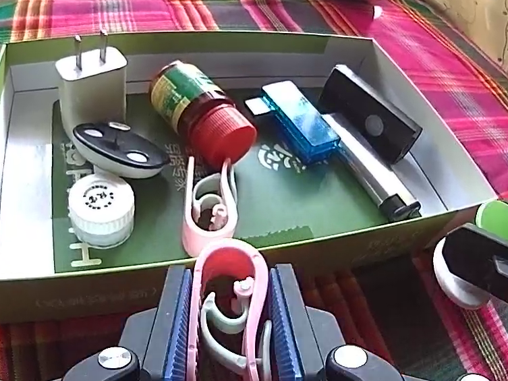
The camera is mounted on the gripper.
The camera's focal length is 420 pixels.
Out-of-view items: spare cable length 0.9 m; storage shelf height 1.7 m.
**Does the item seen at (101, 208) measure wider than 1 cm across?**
yes

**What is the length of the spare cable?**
The spare cable is 0.9 m long.

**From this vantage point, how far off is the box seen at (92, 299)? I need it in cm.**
13.5 cm

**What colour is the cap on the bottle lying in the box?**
The bottle's cap is red.

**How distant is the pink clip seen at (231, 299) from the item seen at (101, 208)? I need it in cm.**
6.7 cm

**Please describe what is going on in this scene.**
A gripper is holding a pink and grey clip in front of an open, shallow box that sits on a plaid cloth. Inside the box are several small items, including a bottle, a white plug adapter, a similar clip and a blue object.

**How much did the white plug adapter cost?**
Can't tell from the photo.

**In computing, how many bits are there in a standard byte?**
Eight bits.

